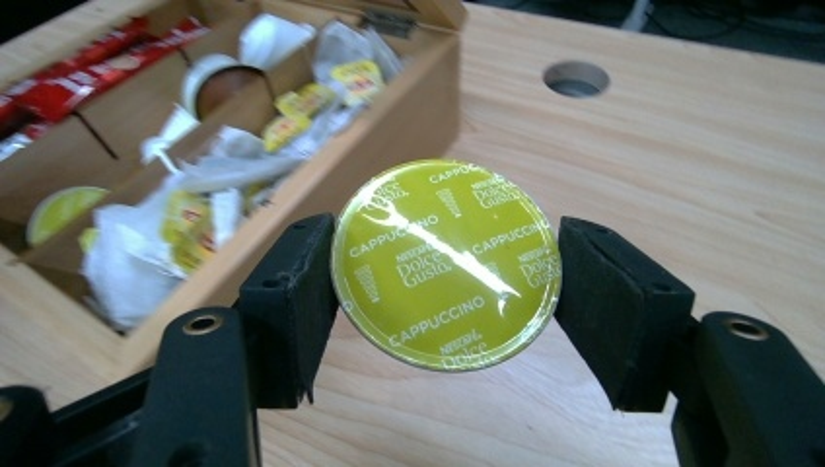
**Question:** Does a 33 mm opening suffice to grasp the lime lid at (x=448, y=257) across its width?
**Answer:** Nope

**Question:** Compute the depth of the lime lid at (x=448, y=257) in camera coordinates.
**Answer:** Around 83 mm

